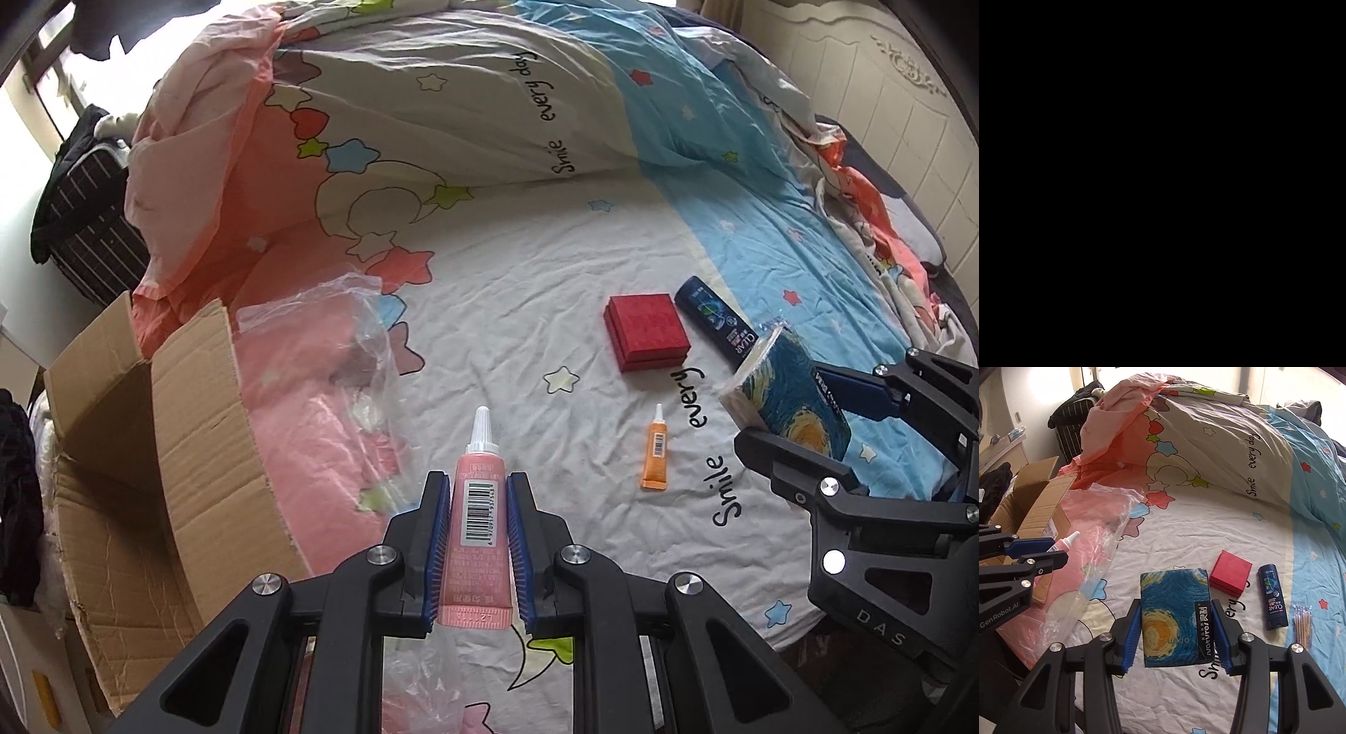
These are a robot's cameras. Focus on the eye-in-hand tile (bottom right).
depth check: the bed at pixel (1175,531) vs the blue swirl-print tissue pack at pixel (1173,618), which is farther The bed.
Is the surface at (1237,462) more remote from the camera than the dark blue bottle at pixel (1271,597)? Yes.
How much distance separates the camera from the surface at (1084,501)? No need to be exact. 0.46 m.
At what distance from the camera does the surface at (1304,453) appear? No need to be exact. 0.30 m.
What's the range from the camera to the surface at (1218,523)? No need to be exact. 0.41 m.
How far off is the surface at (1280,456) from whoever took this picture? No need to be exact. 0.34 m.
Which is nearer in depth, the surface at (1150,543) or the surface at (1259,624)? The surface at (1259,624).
